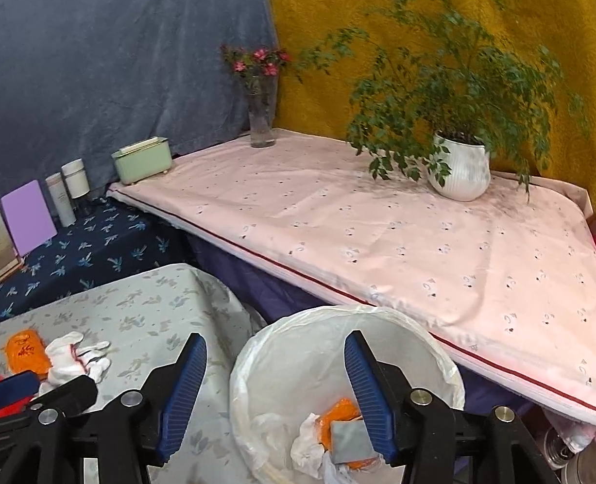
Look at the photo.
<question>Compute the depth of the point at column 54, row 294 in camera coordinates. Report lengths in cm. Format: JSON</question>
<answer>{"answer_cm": 56.4}</answer>
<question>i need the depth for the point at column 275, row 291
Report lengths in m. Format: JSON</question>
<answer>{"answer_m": 0.777}</answer>
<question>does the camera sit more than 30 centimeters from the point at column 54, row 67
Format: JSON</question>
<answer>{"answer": true}</answer>
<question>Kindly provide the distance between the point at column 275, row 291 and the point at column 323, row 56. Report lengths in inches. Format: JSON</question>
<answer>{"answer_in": 22.4}</answer>
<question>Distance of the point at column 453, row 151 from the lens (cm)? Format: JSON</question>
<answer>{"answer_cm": 56.0}</answer>
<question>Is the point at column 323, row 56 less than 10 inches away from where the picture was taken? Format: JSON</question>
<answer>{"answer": false}</answer>
